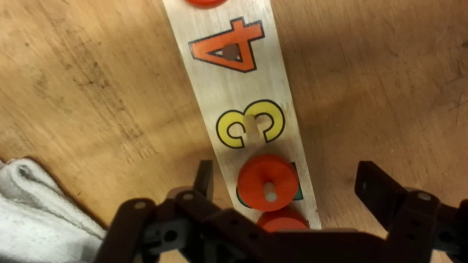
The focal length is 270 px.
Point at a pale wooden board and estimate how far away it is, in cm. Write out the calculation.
Location: (241, 88)
Edges: (204, 122), (292, 102)
Apparent size = sqrt((292 - 204)**2 + (122 - 102)**2) = 90 px
Physical size ~ 5.7 cm
Distance = focal length * physical size / apparent size = 270 * 5.7 / 90 = 17.1 cm
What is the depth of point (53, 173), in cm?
18.3
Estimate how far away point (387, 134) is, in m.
0.175
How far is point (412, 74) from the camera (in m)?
0.162
